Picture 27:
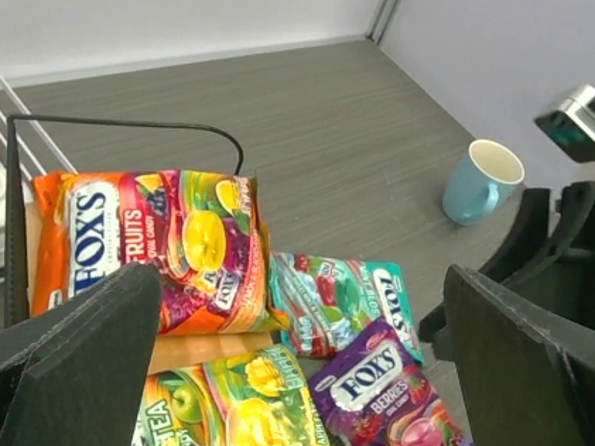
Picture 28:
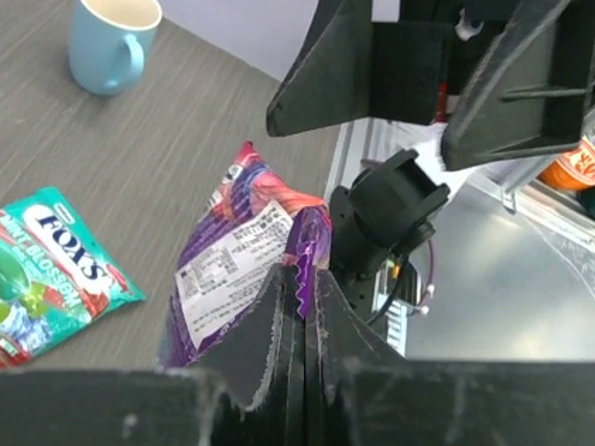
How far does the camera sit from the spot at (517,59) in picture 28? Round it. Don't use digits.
eight inches
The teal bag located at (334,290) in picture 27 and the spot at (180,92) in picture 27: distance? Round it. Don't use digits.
fifteen inches
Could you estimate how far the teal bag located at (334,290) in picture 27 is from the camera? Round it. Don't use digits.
twenty-four inches
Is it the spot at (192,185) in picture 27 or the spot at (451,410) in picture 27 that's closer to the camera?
the spot at (192,185) in picture 27
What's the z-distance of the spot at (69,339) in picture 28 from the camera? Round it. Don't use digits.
seventeen inches
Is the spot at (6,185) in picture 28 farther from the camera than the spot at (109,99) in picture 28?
no
